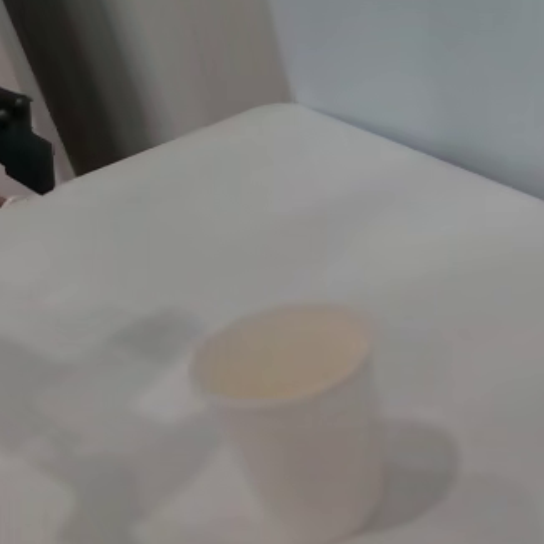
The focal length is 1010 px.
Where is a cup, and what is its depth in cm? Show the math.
Position in the image: (287, 371)
Edges: (258, 314), (369, 516)
Span in pixels = √((369 − 258)² + (516 − 314)²) = 230 px
Physical span ≈ 9.5 cm
Depth = focal length × physical span / span in pixels = 1010 × 9.5 / 230 = 41.7 cm
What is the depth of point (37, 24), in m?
1.993
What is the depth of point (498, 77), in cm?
63.7
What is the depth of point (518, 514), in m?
0.409
